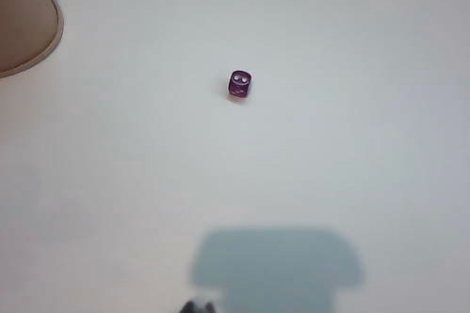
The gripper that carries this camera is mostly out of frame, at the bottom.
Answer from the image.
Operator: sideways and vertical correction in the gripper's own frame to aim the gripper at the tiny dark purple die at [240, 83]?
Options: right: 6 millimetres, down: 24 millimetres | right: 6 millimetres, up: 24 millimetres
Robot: right: 6 millimetres, down: 24 millimetres
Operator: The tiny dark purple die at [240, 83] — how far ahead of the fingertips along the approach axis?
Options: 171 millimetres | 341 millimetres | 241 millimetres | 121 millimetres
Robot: 171 millimetres
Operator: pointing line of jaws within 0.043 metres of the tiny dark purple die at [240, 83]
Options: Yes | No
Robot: Yes
